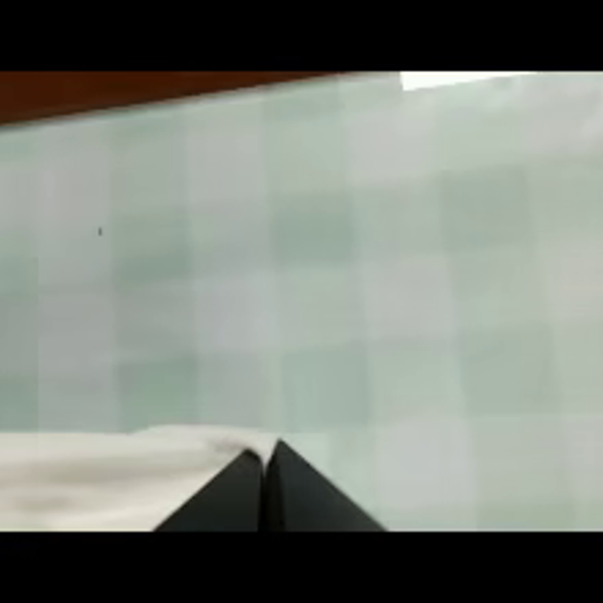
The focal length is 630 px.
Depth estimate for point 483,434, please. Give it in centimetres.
Around 26.7 centimetres
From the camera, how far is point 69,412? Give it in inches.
Around 11.1 inches
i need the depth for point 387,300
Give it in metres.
Around 0.281 metres
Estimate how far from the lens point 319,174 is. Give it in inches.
Around 11.7 inches
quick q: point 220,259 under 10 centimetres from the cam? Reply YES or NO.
NO
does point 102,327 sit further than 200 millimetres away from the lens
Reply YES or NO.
YES
